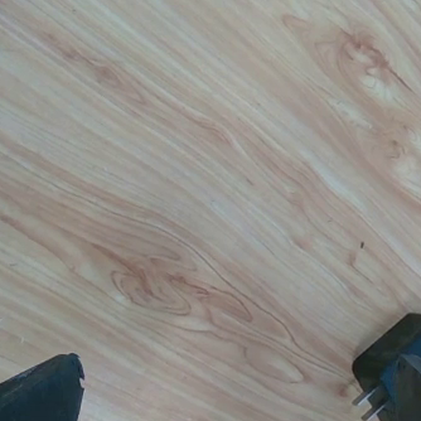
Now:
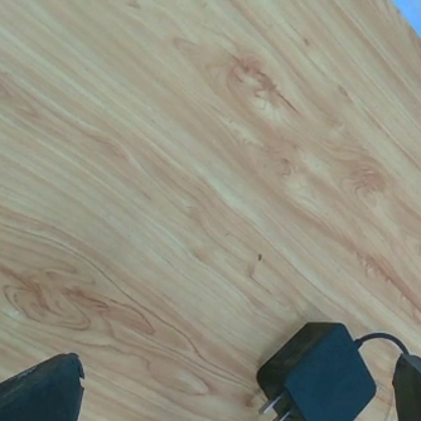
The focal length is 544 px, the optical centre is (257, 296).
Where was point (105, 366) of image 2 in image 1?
[203, 351]
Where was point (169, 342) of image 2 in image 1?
[266, 329]
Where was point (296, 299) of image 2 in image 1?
[398, 289]
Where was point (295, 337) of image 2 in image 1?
[395, 328]
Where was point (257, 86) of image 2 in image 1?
[369, 63]
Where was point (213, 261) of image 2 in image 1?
[314, 249]
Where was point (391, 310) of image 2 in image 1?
out of view
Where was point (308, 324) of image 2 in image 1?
[409, 315]
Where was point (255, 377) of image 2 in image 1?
[350, 367]
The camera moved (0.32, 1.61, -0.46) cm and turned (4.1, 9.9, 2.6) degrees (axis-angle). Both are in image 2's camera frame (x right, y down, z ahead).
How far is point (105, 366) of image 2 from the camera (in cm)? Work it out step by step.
Match in image 1: (203, 351)
Lens distortion: small
Corrected for the turn = (203, 351) rotated by (-4.1, -9.9, -2.6) degrees = (108, 398)
Shift in y = 398 - 366 = 32 px
Pixels from centre = 398 - 296 = 102 px
Depth = (focal length · move down - pixels from centre · move ahead) / shift = (544 · 1.61 - 102 · (-0.46)) / 32 = (875.84 - (-46.92)) / 32 = 922.76 / 32 = 28.8 cm
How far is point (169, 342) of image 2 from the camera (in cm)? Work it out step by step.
Match in image 1: (266, 329)
Lens distortion: small
Corrected for the turn = (266, 329) rotated by (-4.1, -9.9, -2.6) degrees = (173, 371)
Shift in y = 371 - 342 = 29 px
Pixels from centre = 371 - 296 = 75 px
Depth = (focal length · move down - pixels from centre · move ahead) / shift = (544 · 1.61 - 75 · (-0.46)) / 29 = (875.84 - (-34.5)) / 29 = 910.34 / 29 = 31.4 cm
